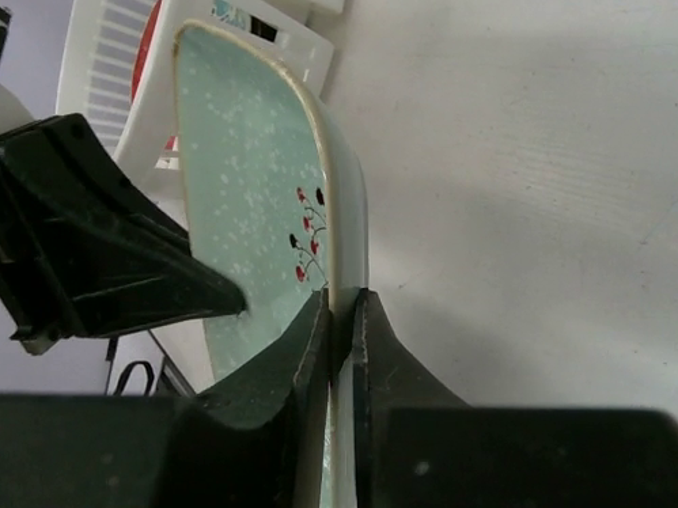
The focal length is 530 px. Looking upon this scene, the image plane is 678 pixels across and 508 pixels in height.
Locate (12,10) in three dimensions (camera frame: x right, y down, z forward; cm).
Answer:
(-41.7, -31.2, 69.0)

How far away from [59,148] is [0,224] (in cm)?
4.2

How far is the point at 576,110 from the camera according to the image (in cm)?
28.5

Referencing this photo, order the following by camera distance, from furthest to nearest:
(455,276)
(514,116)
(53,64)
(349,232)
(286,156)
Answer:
(53,64), (455,276), (514,116), (286,156), (349,232)

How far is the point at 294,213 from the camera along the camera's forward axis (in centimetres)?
19.6

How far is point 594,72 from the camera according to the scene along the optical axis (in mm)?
279

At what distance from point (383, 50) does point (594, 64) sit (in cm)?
19.1

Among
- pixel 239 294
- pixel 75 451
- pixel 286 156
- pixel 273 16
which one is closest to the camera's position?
pixel 75 451

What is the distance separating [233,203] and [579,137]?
7.47 inches

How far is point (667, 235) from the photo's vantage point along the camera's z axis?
241 mm

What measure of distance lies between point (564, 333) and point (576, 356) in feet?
0.04

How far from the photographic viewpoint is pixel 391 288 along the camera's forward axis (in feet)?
1.27

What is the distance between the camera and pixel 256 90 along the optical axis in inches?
7.25

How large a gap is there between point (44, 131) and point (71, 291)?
2.96 inches

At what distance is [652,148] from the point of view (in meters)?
0.25

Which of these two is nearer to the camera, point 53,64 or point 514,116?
point 514,116

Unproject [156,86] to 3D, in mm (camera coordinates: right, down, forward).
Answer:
(-129, -119, 381)

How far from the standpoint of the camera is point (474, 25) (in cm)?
35.3

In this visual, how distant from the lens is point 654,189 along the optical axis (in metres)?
0.25

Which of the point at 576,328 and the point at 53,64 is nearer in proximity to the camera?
the point at 576,328

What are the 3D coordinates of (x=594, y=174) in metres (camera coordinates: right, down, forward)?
(0.135, -0.042, 0.273)

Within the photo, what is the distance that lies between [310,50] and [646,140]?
0.29 m

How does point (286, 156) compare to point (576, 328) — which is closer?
point (286, 156)
